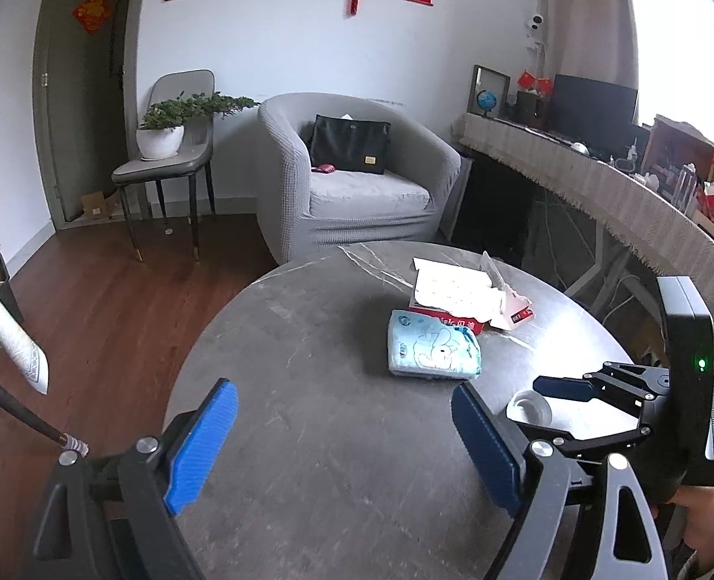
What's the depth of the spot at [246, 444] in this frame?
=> 16.1 cm
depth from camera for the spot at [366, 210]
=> 100.2 cm
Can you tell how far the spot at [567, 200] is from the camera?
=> 82.1 cm
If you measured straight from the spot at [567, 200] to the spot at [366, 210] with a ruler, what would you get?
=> 69.9 cm
